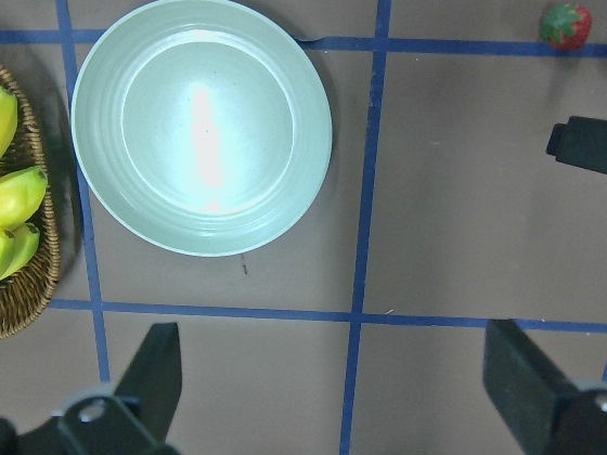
comparing the strawberry at (566, 24) and the pale mint-green plate at (203, 122), the one that's actually smaller is the strawberry.
For the strawberry at (566, 24) versus the pale mint-green plate at (203, 122) in the camera frame, the vertical direction is up.
The pale mint-green plate at (203, 122) sits, compared with the strawberry at (566, 24), to the left in the photo.
